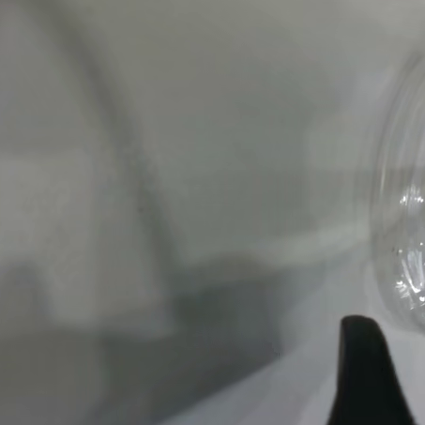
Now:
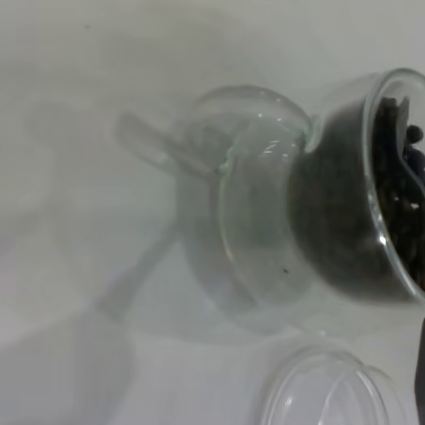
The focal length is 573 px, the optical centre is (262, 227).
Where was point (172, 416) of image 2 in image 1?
[288, 37]
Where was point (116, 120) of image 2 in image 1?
out of view
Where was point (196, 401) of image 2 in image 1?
[321, 34]
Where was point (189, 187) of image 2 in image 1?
out of view
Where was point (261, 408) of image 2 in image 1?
[390, 94]
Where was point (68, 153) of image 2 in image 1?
out of view
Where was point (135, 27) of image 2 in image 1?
out of view
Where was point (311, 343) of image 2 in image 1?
out of view
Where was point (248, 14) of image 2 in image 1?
out of view
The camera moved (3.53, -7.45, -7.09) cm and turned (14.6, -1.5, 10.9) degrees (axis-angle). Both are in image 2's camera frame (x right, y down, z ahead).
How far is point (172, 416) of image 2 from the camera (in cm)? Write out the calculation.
Same point in image 1: (288, 37)
Lens distortion: small
Corrected for the turn = (288, 37) rotated by (-14.6, 1.5, -10.9) degrees = (280, 186)
Parallax in y = 186 − 416 = -230 px
Pixels from centre = 186 − 227 = -41 px
Depth = (focal length × move down − pixels from centre × move ahead) / parallax = (573 × (-7.45) − (-41) × (-7.09)) / (-230) = (-4268.85 − 290.69) / (-230) = -4559.54 / (-230) = 19.8 cm
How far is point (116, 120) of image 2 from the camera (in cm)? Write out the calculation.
Same point in image 1: out of view, so can't triangulate
Depth ≈ 20.4 cm
